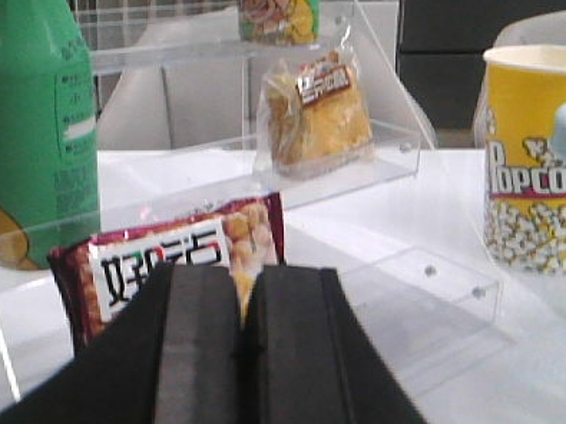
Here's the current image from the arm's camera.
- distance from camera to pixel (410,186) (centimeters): 81.0
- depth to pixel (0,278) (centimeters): 36.9
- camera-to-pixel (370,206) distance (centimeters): 75.3
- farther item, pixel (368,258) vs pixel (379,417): pixel (368,258)
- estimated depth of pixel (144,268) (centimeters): 36.0
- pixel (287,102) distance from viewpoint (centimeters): 49.3
